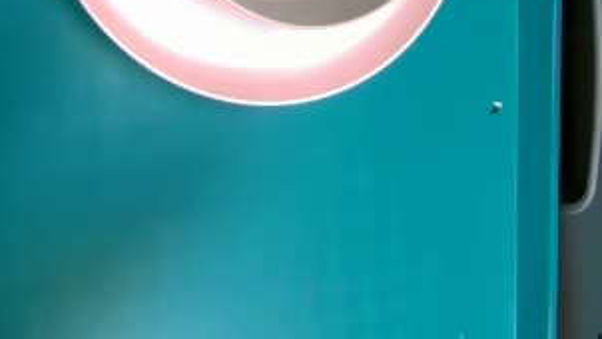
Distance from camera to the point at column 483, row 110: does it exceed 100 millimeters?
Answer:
Yes
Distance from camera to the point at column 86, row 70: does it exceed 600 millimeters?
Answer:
No
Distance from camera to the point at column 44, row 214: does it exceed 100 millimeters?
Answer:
Yes
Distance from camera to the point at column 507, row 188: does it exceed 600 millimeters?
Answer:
No
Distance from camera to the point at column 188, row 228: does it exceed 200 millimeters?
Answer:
Yes
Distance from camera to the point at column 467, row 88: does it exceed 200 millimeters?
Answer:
Yes
